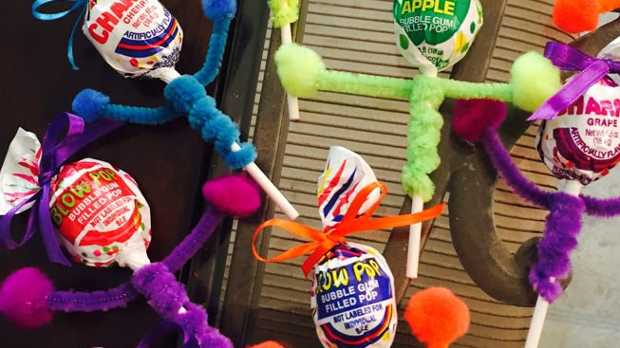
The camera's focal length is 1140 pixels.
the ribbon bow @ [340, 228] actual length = 65 millimetres
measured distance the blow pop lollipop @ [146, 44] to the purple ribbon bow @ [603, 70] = 154 millimetres
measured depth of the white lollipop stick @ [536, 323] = 381 millimetres
